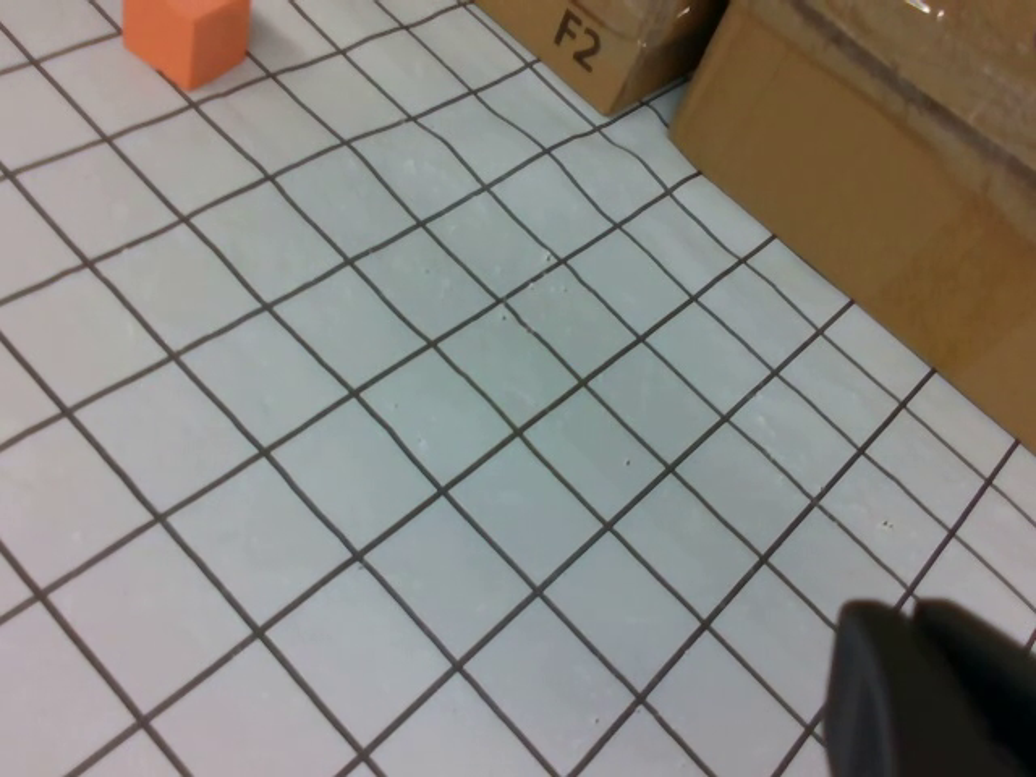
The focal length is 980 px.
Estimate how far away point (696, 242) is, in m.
0.456
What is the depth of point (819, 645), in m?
0.361
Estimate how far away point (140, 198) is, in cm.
37.4
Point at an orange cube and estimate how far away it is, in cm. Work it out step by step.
Location: (188, 39)
Edge pixels: (125, 45), (246, 45)
Span in pixels = 246 - 125 = 121 px
Physical span: about 4.8 cm
Depth = focal length * physical span / span in pixels = 980 * 4.8 / 121 = 38.9 cm
